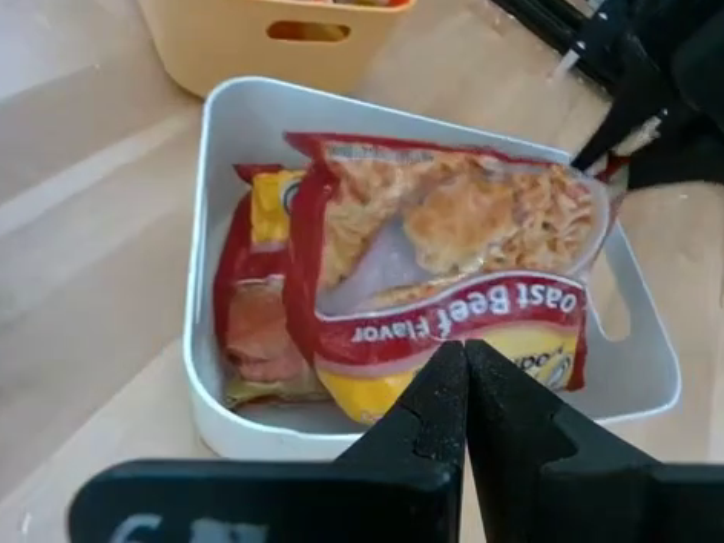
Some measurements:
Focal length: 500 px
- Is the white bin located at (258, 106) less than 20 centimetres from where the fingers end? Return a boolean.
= True
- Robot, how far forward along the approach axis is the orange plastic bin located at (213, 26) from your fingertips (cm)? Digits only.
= 16.1
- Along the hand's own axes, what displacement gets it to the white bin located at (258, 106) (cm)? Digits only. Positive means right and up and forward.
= [-7.3, 5.0, 11.4]
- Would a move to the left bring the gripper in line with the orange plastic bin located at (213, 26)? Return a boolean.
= True
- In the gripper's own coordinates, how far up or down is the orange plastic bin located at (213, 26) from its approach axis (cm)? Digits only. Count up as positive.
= 8.5
